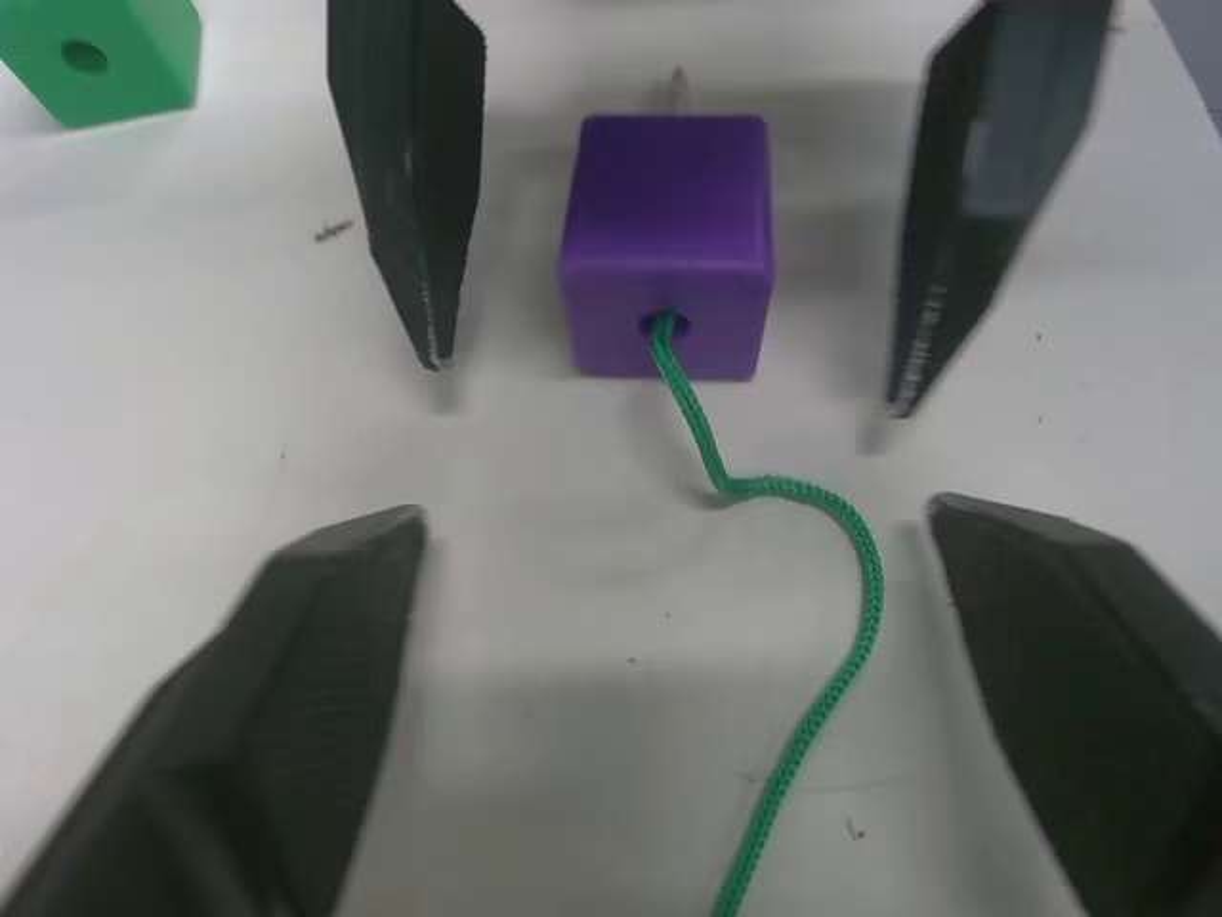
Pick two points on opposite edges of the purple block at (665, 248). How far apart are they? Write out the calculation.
Actual size ≈ 2.8 cm
Opposite edges: (562, 248), (772, 248)
Size in pixels = 772 - 562 = 210 px
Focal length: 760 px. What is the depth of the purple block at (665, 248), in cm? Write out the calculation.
Distance from the camera = focal length × actual size / size in pixels = 760 × 2.8 / 210 = 10.1 cm
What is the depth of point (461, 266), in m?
0.11
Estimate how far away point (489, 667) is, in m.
0.10
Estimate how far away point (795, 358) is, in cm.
12.3
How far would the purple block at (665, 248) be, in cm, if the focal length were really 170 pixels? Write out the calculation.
Distance from the camera = focal length × actual size / size in pixels = 170 × 2.8 / 210 = 2.3 cm
